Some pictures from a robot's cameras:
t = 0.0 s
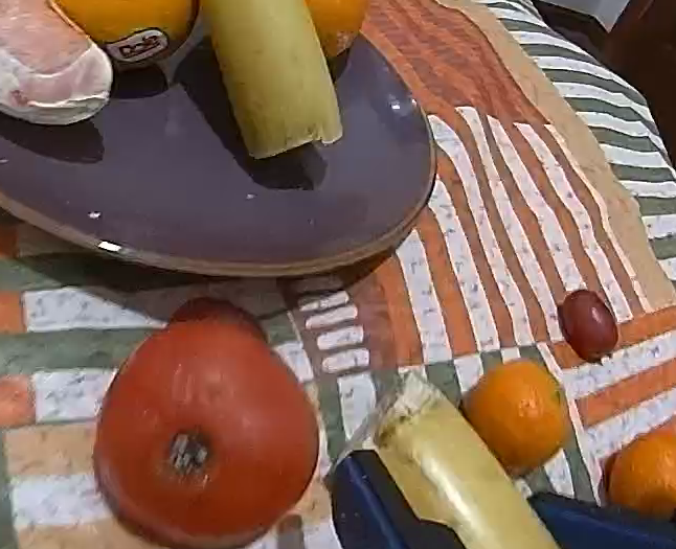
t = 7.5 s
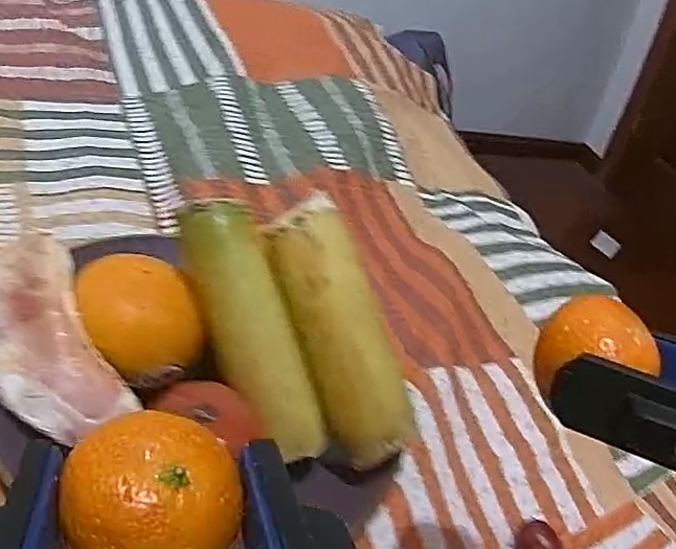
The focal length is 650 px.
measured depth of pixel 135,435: 0.102 m
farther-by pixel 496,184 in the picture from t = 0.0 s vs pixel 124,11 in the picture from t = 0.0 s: 0.087 m
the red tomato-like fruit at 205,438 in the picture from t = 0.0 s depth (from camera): 0.117 m
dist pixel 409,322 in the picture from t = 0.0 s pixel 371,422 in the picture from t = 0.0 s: 0.037 m
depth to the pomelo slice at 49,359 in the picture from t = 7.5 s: 0.227 m
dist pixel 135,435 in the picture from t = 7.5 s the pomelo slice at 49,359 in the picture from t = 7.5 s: 0.147 m
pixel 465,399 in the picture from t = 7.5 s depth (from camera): 0.337 m
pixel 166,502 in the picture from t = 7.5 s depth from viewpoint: 0.094 m
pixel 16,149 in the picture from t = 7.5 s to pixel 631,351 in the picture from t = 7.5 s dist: 0.388 m
